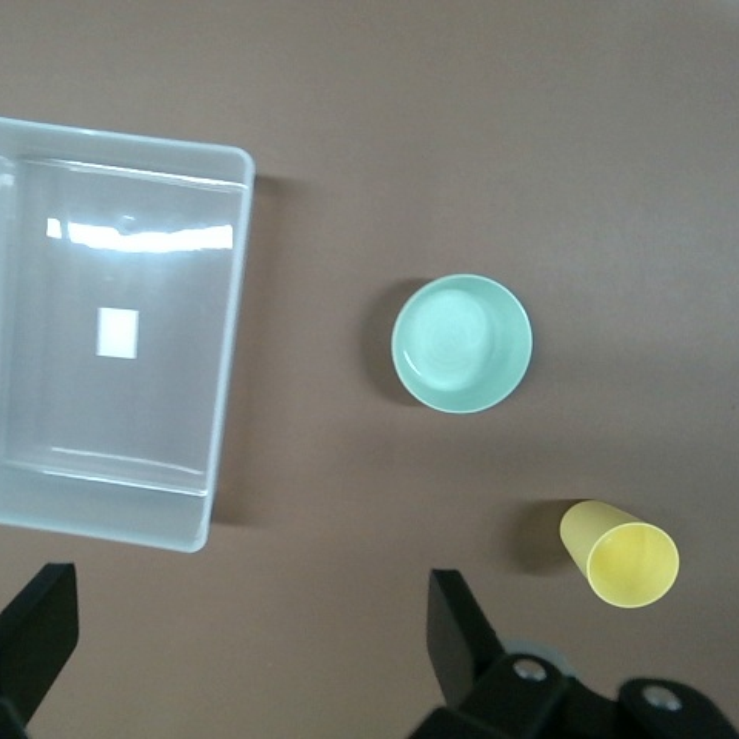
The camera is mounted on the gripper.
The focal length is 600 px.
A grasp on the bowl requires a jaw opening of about 12 centimeters.
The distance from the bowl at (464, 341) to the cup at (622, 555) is 24 centimeters.
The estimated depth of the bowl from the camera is 55 centimeters.
